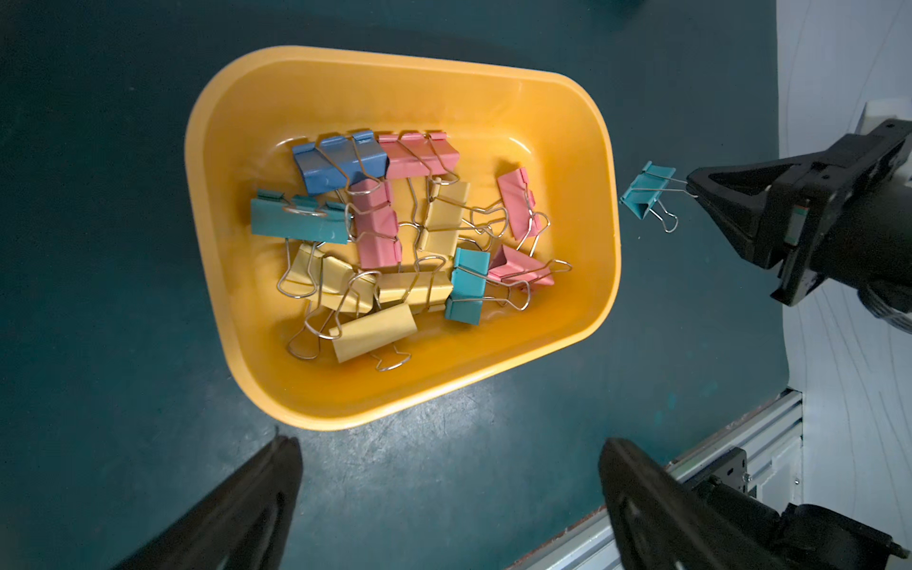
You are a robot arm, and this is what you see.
Query: Should the operator aim the camera further left or right to push the teal clip near (305, 220) out of the frame sooner?
Result: right
Query: In top-left-origin pixel coordinates, is the y of the teal clip near (305, 220) minus the y of the yellow clip near (378, 329) negative or positive?
Result: negative
